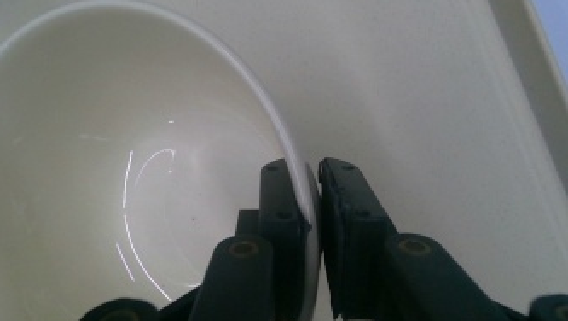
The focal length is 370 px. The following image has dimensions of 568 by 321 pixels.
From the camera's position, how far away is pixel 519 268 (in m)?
0.150

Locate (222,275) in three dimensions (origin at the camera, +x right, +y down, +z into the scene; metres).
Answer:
(-0.010, 0.019, 0.062)

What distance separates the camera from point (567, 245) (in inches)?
5.83

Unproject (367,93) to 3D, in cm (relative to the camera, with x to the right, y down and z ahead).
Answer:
(3.5, -2.9, 15.9)

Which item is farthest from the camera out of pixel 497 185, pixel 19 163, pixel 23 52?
pixel 497 185

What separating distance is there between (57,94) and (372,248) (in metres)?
0.113

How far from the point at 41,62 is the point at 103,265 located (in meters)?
0.091

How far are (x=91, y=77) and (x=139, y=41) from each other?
29 mm

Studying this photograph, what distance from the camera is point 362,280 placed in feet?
0.245

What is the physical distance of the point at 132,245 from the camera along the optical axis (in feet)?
0.533

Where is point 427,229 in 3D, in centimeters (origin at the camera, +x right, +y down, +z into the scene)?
(5.9, 2.9, 15.4)

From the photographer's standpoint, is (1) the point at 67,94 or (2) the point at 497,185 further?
(2) the point at 497,185

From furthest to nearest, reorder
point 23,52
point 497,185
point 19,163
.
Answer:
point 497,185, point 19,163, point 23,52

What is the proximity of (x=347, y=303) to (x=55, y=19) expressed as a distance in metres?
0.102

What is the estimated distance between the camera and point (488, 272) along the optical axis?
0.151m

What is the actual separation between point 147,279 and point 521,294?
0.515ft

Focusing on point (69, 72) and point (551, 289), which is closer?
point (69, 72)

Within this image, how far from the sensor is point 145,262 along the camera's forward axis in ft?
0.536

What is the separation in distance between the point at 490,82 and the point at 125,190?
0.160 meters

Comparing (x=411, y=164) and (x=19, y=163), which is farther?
(x=411, y=164)

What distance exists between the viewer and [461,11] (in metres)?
0.154

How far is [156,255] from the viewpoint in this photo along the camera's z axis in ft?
0.536

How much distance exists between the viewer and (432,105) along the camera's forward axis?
0.155 m
